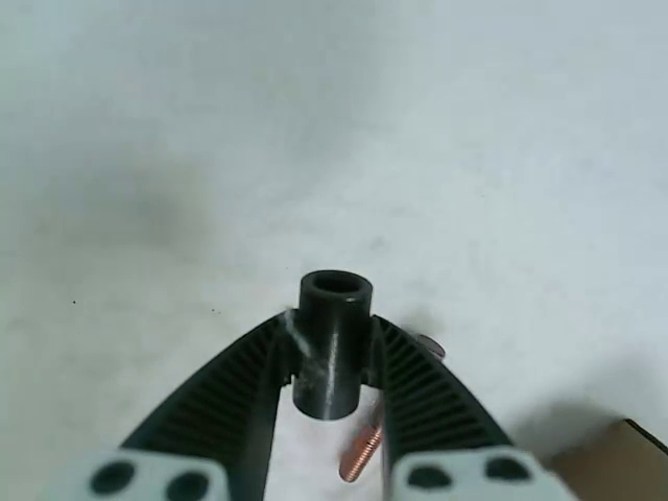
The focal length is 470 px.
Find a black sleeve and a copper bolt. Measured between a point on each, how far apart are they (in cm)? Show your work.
Black sleeve: at (334, 314), depth ≈ 11.7 cm
Copper bolt: at (360, 454), depth ≈ 19.5 cm
Offset across the image ≈ 6.9 cm
Depth offset = 19.5 - 11.7 = 7.8 cm
Distance = √(offset across the image² + depth offset²) = √(6.9² + 7.8²) = 10.4 cm
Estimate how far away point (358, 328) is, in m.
0.120
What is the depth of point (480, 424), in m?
0.086
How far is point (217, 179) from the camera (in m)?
0.169
